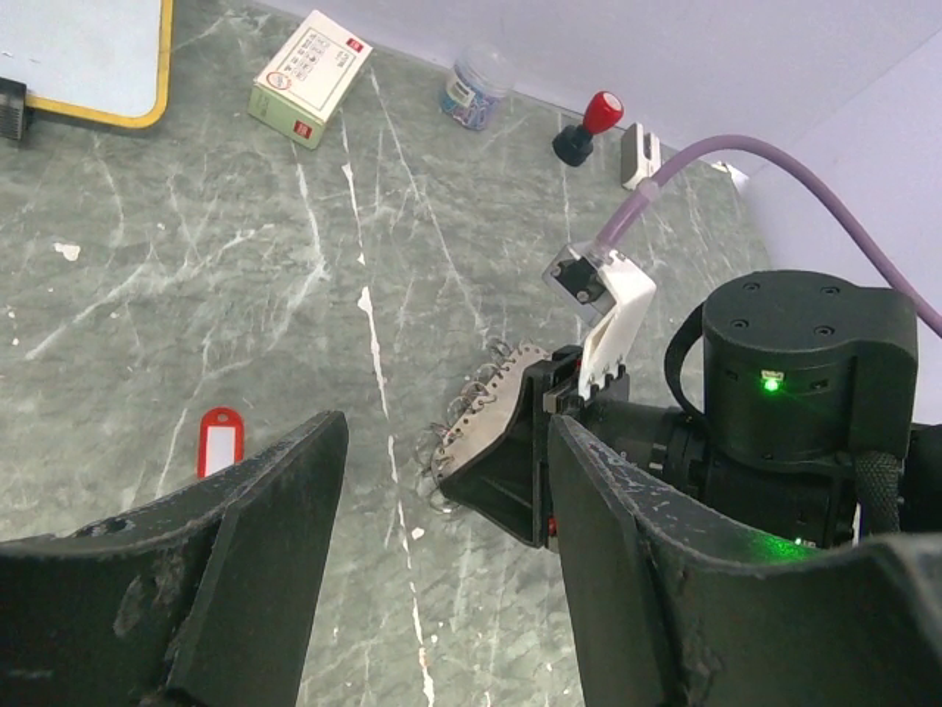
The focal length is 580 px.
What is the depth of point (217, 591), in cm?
7.6
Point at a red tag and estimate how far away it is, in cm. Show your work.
Pixel: (221, 427)
Edges: (199, 443), (243, 443)
Apparent span = 243 - 199 = 44 px
Physical span ≈ 2.3 cm
Distance = focal length * physical span / apparent span = 580 * 2.3 / 44 = 30.3 cm
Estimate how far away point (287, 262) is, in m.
0.393
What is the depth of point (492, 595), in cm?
36.0
